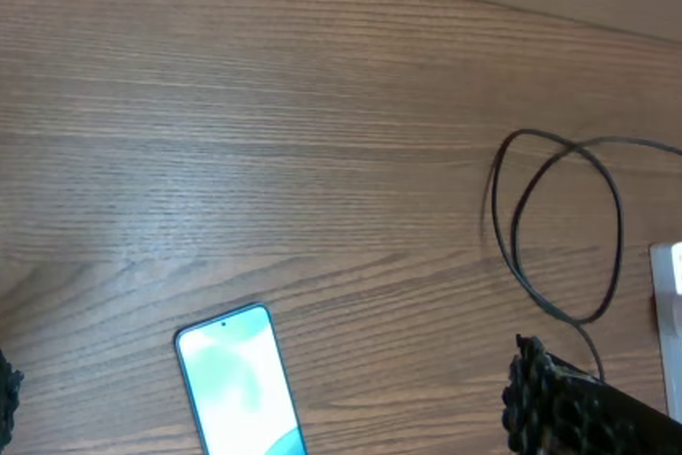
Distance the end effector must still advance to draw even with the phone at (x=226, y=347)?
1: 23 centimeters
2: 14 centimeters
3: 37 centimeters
1

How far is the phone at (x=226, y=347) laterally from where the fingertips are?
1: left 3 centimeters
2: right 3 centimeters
1

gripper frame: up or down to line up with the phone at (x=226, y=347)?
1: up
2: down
2

